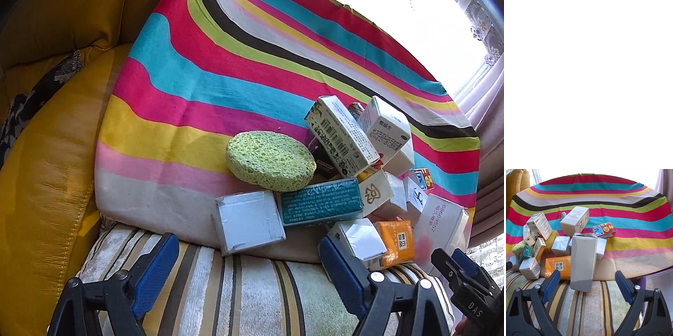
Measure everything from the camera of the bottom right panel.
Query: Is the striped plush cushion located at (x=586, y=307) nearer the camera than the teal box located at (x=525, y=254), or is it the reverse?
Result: The striped plush cushion
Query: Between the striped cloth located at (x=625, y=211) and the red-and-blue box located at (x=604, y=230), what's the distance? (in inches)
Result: 8.4 inches
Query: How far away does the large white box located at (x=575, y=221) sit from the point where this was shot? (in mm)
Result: 197 millimetres
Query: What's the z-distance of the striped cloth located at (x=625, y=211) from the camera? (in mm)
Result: 313 millimetres
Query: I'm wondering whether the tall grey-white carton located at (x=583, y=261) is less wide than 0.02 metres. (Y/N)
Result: N
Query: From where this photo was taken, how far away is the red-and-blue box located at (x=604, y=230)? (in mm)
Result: 206 millimetres
